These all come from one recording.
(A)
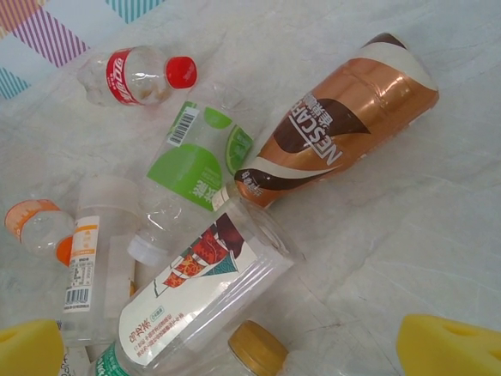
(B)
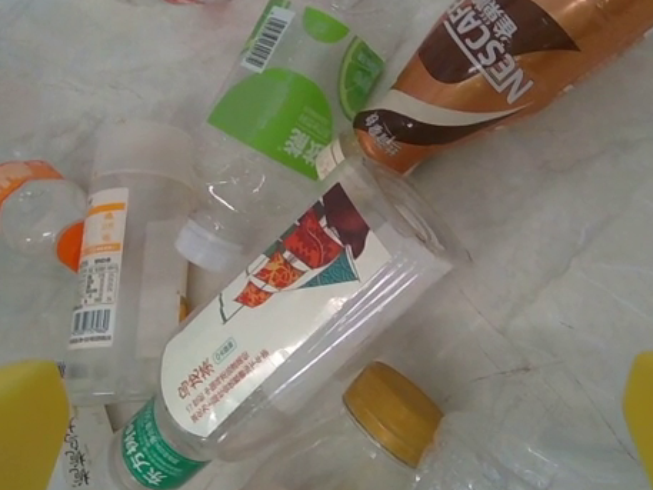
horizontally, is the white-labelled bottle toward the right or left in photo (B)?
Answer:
Left
